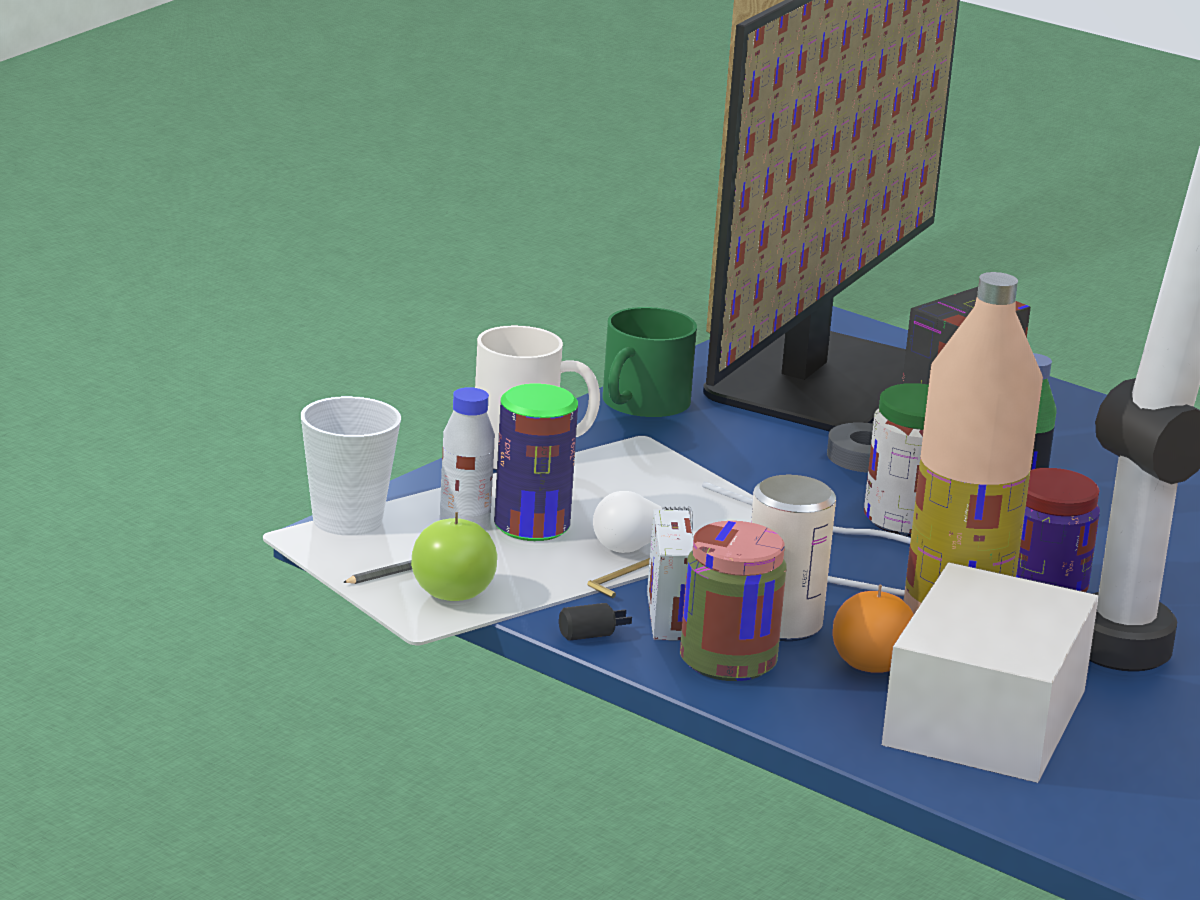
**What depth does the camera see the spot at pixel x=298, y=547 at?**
2.47 m.

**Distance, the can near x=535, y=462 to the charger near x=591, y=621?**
0.19 m.

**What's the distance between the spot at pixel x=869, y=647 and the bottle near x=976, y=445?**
0.18 m.

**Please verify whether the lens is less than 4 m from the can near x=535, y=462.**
Yes.

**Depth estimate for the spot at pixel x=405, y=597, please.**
2.40 m.

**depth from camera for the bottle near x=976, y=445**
2.29 m.

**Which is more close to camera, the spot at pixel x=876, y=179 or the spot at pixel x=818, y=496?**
The spot at pixel x=818, y=496.

